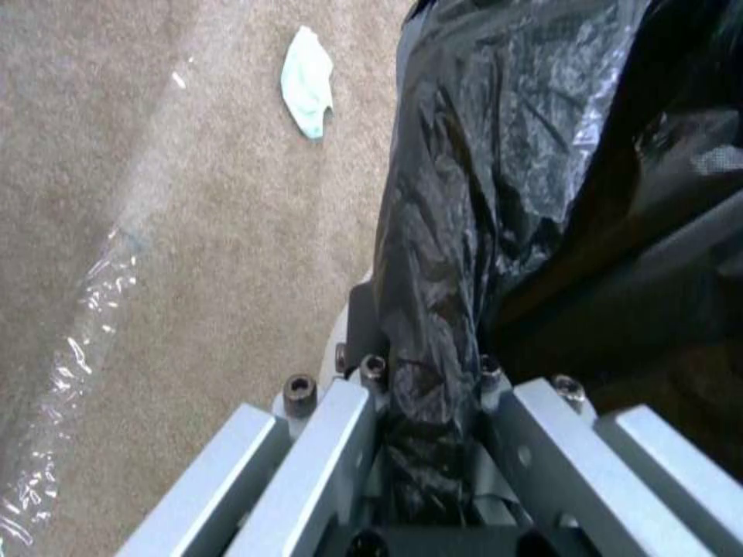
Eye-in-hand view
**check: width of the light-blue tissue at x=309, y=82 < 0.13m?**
Yes.

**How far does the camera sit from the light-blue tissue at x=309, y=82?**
I'd estimate 0.516m.

